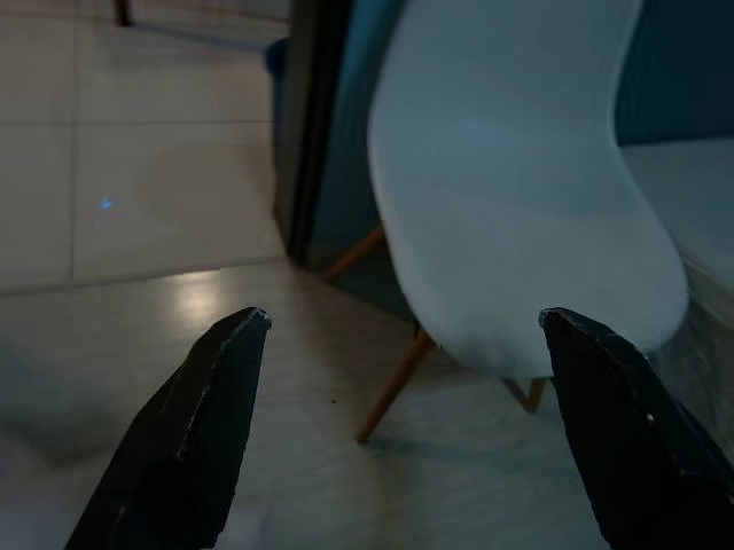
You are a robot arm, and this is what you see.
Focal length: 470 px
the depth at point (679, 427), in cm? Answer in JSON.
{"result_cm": 7.1}
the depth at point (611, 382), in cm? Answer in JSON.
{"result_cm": 8.1}
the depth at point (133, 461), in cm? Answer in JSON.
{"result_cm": 6.5}
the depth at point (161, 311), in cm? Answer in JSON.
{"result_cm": 91.4}
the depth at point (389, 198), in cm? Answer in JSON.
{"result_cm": 59.5}
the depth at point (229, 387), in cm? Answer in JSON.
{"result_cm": 8.5}
